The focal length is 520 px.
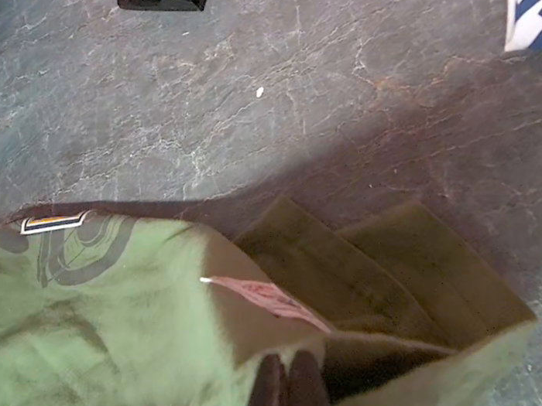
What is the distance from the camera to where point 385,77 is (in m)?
0.346

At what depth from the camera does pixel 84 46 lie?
0.491 m

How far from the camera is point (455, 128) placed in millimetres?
319

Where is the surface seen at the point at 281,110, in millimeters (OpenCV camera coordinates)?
(8, -65, 378)

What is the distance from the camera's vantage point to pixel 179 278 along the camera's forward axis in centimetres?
35.4

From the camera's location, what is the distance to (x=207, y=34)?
1.392 ft

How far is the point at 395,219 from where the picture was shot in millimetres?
327

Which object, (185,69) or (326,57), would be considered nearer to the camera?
(326,57)

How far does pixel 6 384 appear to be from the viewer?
0.390 metres

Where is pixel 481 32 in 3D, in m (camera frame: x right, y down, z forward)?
(0.136, -0.104, 0.321)

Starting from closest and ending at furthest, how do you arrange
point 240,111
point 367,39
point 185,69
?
1. point 367,39
2. point 240,111
3. point 185,69

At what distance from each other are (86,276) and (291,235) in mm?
165

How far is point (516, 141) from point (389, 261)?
0.327 ft

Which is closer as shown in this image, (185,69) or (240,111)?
(240,111)

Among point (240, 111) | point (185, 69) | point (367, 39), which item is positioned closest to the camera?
point (367, 39)

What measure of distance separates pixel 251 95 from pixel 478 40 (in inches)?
6.57

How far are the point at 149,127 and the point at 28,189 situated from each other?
0.137 m

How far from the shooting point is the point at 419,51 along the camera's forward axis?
13.28 inches

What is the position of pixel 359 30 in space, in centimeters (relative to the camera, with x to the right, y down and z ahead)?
(6.4, -11.7, 36.0)

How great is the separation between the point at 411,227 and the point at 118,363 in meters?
0.203

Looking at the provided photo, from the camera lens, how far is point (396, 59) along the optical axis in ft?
1.130

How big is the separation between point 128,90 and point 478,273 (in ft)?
1.028
